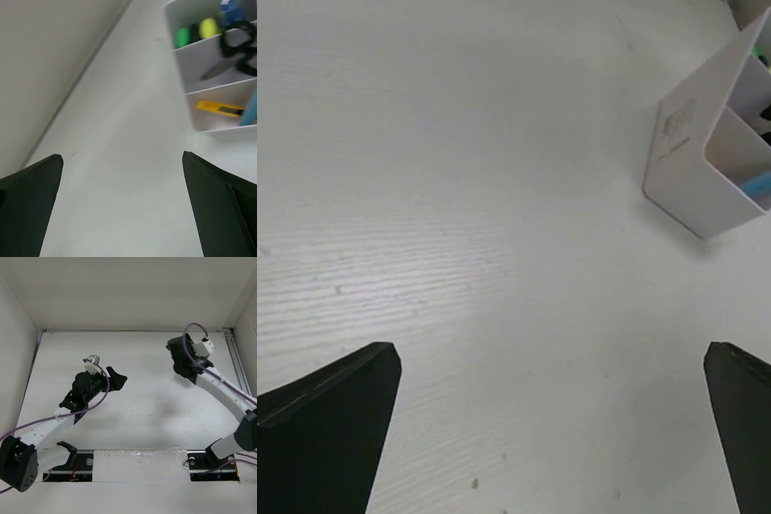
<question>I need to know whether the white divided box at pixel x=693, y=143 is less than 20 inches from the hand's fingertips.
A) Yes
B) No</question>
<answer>A</answer>
